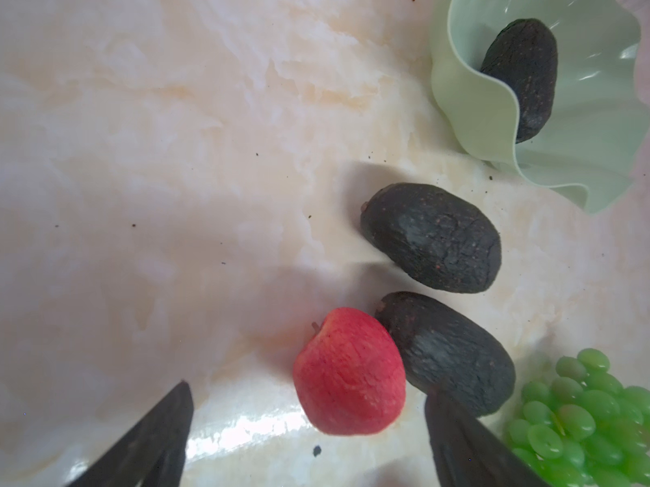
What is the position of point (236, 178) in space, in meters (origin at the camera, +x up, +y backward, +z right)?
(0.033, -0.147, -0.049)

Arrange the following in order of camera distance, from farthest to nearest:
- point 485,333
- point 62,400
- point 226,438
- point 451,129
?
point 451,129 > point 485,333 > point 226,438 > point 62,400

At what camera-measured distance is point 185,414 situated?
86 millimetres

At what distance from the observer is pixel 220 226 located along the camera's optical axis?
140 millimetres

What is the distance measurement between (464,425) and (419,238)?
89 mm

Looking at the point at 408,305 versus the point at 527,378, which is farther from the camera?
the point at 527,378

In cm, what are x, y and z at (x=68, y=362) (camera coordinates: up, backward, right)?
(-4.7, -10.7, -10.7)

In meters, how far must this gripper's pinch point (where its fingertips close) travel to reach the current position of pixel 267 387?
0.059

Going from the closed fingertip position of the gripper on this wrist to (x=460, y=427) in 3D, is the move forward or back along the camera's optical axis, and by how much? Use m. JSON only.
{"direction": "back", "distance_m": 0.019}

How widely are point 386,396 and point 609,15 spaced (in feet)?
1.127

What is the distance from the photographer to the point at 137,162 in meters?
0.125

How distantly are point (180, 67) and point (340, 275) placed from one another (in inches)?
5.48

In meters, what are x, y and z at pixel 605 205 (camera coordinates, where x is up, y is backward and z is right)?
(0.025, -0.203, 0.194)

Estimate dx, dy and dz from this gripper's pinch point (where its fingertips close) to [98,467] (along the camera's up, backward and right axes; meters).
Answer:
(0.003, 0.035, -0.044)

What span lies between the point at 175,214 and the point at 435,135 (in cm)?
19.7

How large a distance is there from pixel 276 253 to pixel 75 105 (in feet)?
0.370

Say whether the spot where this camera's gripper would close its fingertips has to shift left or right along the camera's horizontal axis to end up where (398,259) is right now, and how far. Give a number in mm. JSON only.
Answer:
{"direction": "right", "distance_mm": 50}

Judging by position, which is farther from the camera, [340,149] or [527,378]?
[527,378]

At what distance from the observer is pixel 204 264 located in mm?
135

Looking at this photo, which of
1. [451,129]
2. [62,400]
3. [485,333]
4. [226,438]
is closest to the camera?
[62,400]

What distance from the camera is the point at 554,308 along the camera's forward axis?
0.897 feet

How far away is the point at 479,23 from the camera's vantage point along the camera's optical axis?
0.249m

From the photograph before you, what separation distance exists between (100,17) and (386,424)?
8.65 inches

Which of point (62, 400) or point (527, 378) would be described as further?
point (527, 378)

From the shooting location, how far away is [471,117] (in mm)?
185

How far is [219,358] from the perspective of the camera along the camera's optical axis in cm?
13.4

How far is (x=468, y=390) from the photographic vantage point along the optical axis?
0.490 ft
